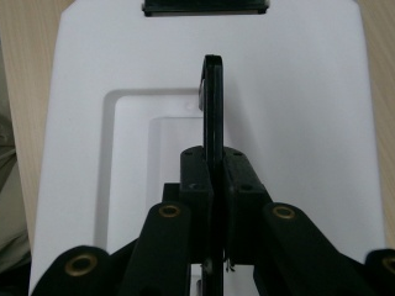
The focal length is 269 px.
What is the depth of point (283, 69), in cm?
15.6
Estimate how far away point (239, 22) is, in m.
0.160
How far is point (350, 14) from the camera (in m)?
0.153
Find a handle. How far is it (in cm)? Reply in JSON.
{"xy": [212, 98], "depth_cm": 10.1}
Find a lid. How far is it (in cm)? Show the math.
Location: (304, 98)
Edge pixels: (44, 144), (373, 118)
Apparent size = sqrt((373 - 44)^2 + (144 - 118)^2) = 330 px
Physical size ≈ 18.0 cm
Distance from the camera = focal length * physical size / apparent size = 269 * 18.0 / 330 = 14.7 cm
